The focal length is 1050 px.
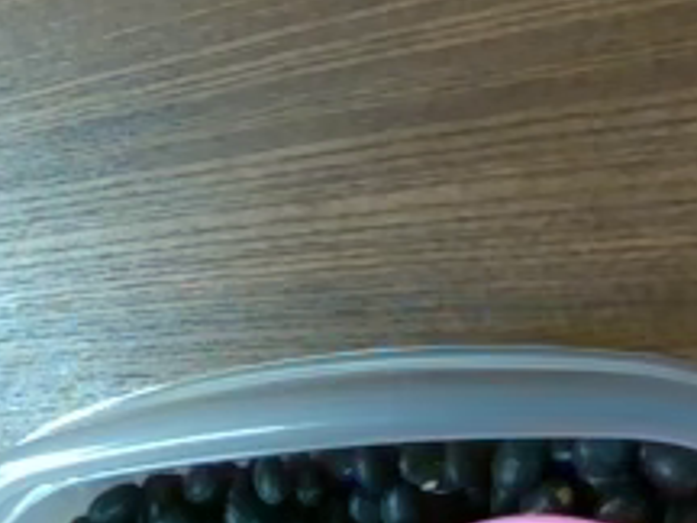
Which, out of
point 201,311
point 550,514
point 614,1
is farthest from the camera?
point 201,311

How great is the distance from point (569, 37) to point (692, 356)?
0.066 meters

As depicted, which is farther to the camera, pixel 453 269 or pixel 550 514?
pixel 453 269

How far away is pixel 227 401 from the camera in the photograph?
0.159 m

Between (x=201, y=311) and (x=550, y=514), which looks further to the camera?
(x=201, y=311)

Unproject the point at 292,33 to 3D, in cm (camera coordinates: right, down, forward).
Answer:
(-1.3, -5.1, 23.5)

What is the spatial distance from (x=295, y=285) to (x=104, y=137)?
61 millimetres

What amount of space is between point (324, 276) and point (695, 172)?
0.076m

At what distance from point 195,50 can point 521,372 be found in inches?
5.09

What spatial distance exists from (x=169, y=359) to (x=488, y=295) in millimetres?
75

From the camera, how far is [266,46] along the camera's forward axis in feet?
0.776

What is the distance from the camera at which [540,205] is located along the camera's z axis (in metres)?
0.218

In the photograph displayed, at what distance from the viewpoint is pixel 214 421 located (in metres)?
0.158

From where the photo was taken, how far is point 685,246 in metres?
0.209

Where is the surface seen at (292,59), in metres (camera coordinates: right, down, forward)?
(-0.013, -0.045, 0.235)

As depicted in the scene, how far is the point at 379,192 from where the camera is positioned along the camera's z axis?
0.228 metres

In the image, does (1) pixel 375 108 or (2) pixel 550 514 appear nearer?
(2) pixel 550 514

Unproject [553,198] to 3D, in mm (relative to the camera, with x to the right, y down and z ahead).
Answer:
(39, -13, 217)

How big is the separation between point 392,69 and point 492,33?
0.022 m

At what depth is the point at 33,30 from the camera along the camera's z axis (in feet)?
0.841

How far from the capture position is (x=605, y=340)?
0.214 m

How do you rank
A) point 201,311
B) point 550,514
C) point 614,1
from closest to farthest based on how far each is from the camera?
1. point 550,514
2. point 614,1
3. point 201,311

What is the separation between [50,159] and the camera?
254mm
